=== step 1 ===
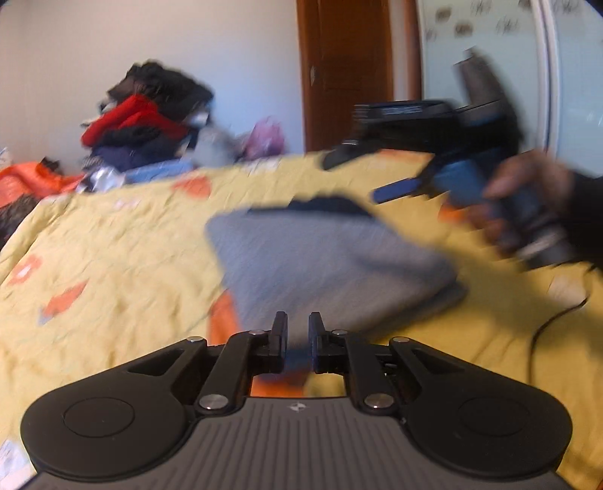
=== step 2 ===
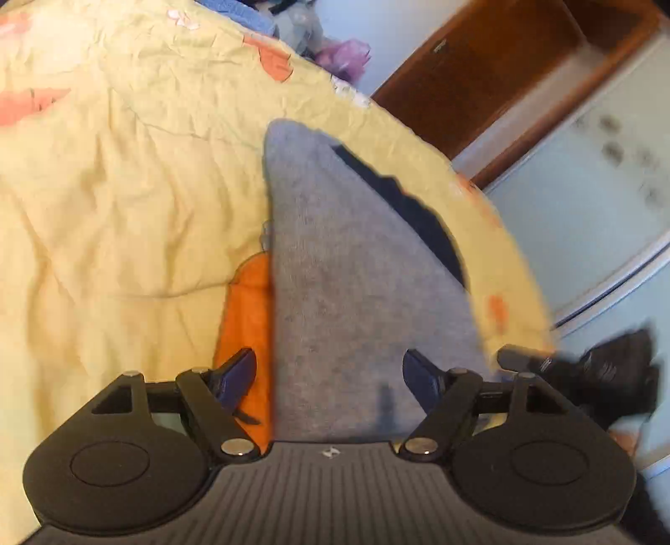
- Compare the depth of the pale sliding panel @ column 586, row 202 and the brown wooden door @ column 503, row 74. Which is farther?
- the brown wooden door
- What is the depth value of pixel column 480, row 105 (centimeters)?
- 204.6 cm
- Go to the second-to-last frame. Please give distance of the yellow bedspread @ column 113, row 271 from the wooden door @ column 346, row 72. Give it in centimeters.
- 252.6 cm
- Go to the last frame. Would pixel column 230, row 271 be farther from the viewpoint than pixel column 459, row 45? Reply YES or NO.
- NO
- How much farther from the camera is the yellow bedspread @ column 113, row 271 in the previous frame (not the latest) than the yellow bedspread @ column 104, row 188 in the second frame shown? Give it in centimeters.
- 18.6 cm
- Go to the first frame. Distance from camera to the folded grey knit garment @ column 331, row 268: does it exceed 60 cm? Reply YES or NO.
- NO
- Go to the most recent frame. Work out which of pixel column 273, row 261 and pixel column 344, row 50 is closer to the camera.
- pixel column 273, row 261
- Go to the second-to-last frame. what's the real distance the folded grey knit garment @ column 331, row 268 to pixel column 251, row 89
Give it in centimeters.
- 231.0 cm
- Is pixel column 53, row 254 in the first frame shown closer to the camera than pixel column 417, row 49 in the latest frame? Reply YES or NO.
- YES
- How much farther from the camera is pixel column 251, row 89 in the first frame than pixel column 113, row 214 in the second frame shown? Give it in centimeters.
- 192.8 cm
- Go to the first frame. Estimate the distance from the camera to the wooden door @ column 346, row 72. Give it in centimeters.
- 212.4 cm
